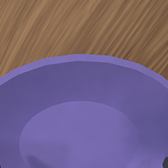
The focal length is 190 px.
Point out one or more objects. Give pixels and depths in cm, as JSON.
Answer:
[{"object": "plate", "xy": [79, 135], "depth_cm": 11.8}]

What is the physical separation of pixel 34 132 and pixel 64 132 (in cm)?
2.0

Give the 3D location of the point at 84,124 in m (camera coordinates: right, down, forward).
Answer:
(0.000, 0.026, 0.115)

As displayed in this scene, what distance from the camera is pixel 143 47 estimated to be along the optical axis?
0.099 metres

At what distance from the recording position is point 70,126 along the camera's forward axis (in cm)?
11.5

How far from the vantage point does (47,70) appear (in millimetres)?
79

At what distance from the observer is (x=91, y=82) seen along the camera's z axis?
91mm

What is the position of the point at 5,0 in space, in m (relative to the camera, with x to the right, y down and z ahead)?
(-0.039, -0.044, 0.083)

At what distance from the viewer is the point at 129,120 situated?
0.115 meters

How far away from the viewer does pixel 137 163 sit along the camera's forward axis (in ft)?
0.432

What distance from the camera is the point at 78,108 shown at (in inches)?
4.30

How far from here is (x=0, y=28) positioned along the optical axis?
0.089 meters
